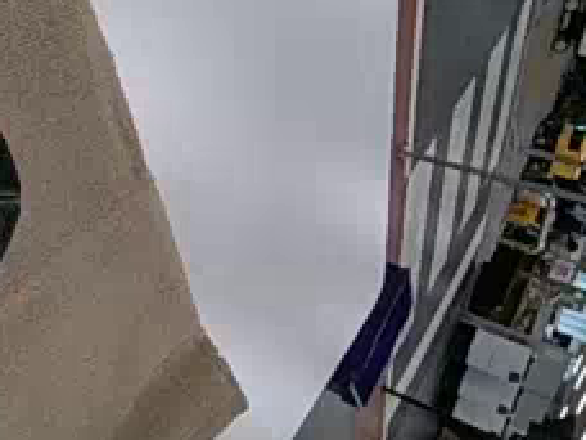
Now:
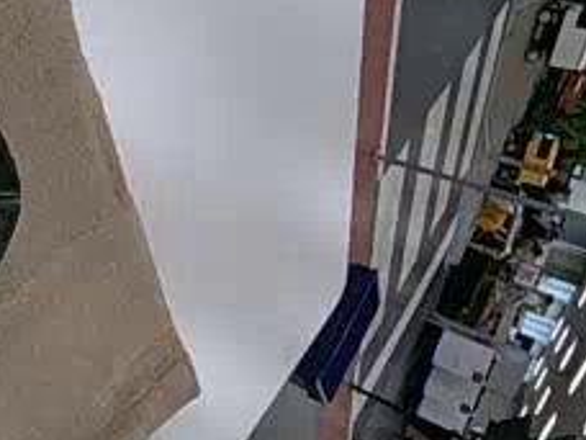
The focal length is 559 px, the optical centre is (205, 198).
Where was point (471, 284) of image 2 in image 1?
[504, 281]
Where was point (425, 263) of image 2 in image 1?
[455, 262]
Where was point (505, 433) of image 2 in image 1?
[546, 434]
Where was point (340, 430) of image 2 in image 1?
[374, 435]
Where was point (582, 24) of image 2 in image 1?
out of view
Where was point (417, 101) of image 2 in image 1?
[444, 95]
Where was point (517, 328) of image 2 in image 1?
[554, 325]
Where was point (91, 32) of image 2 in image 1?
[109, 14]
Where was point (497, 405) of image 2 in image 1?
[535, 405]
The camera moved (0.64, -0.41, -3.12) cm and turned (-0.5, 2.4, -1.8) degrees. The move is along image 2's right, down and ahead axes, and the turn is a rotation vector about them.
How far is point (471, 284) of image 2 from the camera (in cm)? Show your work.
In image 1: (504, 281)
Lens distortion: small
Without the rotation = (504, 281) rotated by (0.5, -2.4, 1.8) degrees = (472, 283)
Shift in x = 472 - 471 = 1 px, too small to triangulate
Depth by eye ≈ 835.9 cm
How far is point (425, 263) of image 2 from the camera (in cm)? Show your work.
In image 1: (455, 262)
Lens distortion: small
Without the rotation = (455, 262) rotated by (0.5, -2.4, 1.8) degrees = (425, 263)
Shift in x = 425 - 425 = 0 px, too small to triangulate
Depth by eye ≈ 628.3 cm
